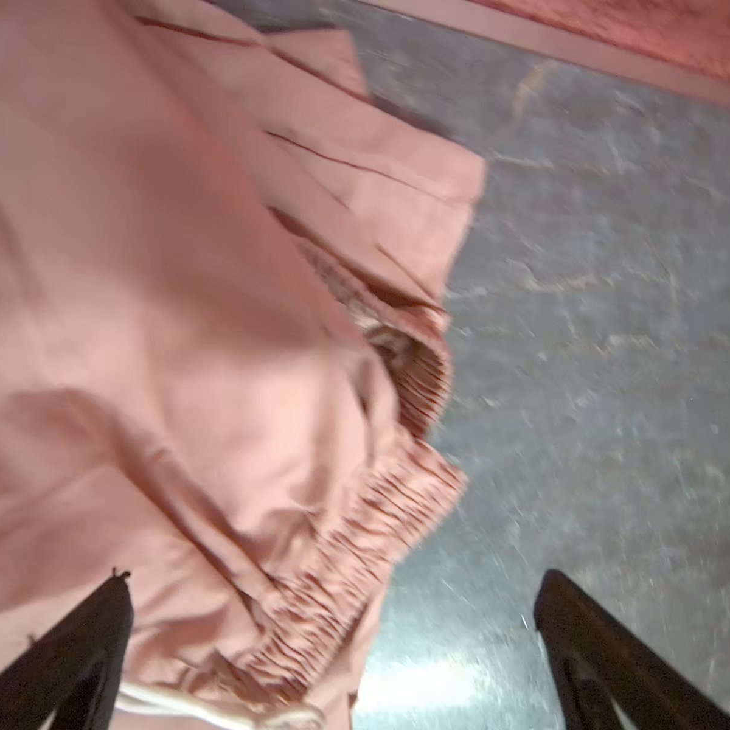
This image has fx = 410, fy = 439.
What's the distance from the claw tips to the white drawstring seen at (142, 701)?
12.1 cm
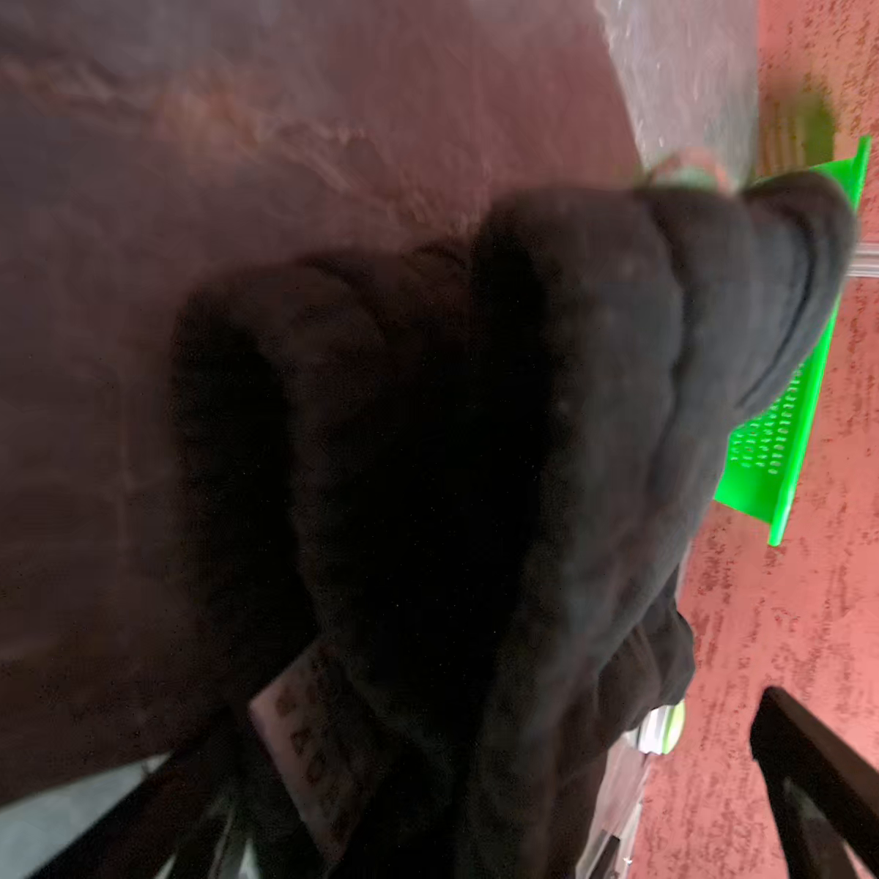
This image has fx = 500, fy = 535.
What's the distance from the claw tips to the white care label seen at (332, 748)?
3.5 cm
